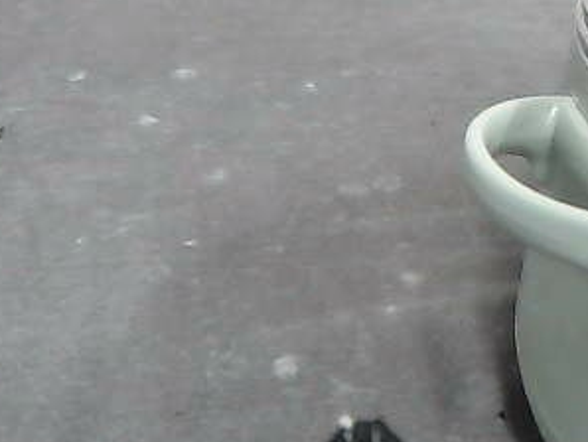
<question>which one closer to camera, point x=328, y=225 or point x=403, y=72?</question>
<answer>point x=328, y=225</answer>
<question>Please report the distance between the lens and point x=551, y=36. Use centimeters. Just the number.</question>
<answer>61.9</answer>
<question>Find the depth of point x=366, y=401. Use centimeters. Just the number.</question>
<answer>30.7</answer>
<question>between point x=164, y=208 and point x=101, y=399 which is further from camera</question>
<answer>point x=164, y=208</answer>
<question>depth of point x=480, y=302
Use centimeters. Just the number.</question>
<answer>35.4</answer>
